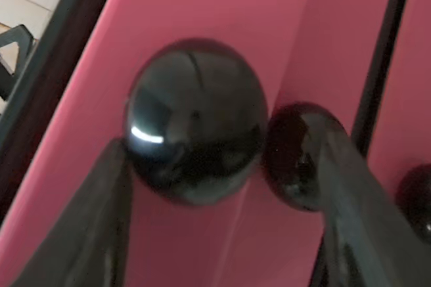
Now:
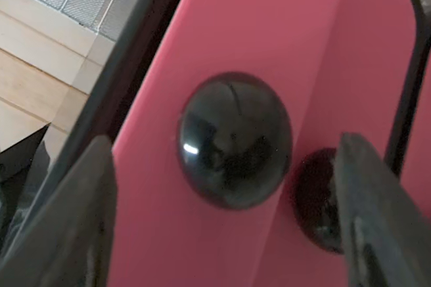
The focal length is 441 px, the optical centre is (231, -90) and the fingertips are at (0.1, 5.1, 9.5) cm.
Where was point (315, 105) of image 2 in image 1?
[292, 69]
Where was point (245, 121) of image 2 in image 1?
[210, 99]
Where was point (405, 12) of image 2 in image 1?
out of view
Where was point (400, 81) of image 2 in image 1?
[376, 30]
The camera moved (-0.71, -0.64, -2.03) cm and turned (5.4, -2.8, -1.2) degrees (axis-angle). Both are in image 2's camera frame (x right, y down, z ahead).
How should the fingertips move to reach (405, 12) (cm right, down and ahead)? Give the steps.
Same point in image 1: out of view, so can't triangulate
Depth ~ 18.9 cm
Right of the camera ~ 7.5 cm
Down from the camera ~ 4.1 cm
From the fingertips = (right, down, depth) - fingertips = (7.5, 4.1, 18.9) - (0.1, 5.1, 9.5) = (7.4, -1.0, 9.4) cm
Between the fingers? no
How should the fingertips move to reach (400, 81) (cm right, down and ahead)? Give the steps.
Same point in image 1: (376, 30)
Lens distortion: small
With the camera's turn undone = (376, 30) rotated by (-5.4, 2.8, 1.2) degrees = (402, 82)
Parallax in x = 402 - 400 = 2 px, too small to triangulate
Depth ~ 18.1 cm
Right of the camera ~ 7.0 cm
Down from the camera ~ 6.5 cm
From the fingertips = (right, down, depth) - fingertips = (7.0, 6.5, 18.1) - (0.1, 5.1, 9.5) = (6.9, 1.4, 8.6) cm
Between the fingers? no
